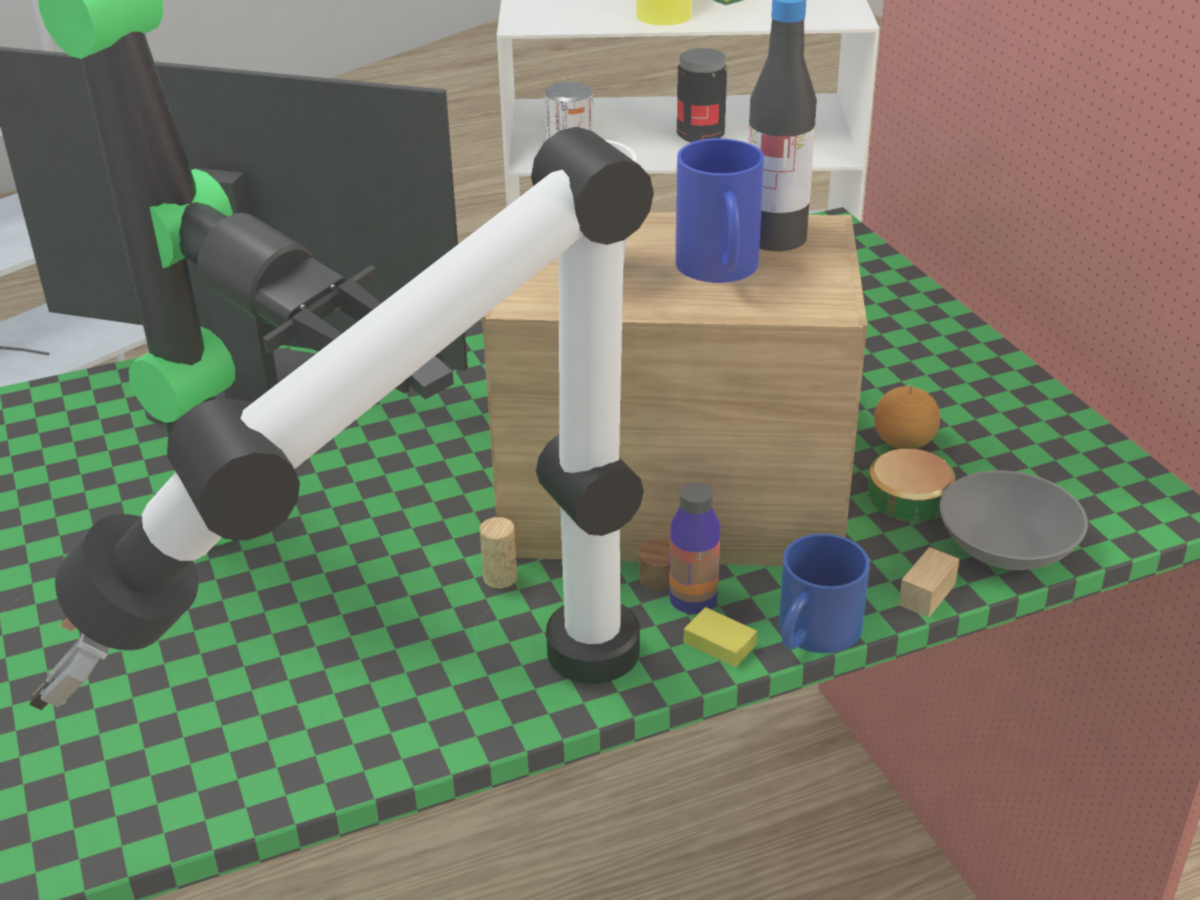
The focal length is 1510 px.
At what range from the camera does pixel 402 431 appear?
1.657 meters

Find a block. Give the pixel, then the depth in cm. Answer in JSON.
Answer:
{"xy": [928, 582], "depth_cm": 139.0}

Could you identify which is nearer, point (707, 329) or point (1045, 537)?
point (707, 329)

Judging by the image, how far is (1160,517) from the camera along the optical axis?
1.513 meters

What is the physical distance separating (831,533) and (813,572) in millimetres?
52

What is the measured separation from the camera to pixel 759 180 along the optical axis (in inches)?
52.36

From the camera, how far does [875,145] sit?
2.047 meters

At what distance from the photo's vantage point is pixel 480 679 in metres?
1.340

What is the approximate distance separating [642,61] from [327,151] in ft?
12.274

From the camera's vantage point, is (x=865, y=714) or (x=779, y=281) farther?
(x=865, y=714)

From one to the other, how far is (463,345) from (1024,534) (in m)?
0.606

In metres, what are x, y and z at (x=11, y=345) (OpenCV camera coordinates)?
(-1.217, -0.216, 3.121)

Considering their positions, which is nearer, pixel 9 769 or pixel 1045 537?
pixel 9 769

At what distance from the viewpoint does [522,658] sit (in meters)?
1.361

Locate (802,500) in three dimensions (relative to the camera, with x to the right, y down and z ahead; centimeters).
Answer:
(19.0, 4.7, 141.3)

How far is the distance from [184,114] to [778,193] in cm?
61.3

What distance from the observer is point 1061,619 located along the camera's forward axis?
1902 millimetres

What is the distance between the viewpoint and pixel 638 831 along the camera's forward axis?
7.886 ft
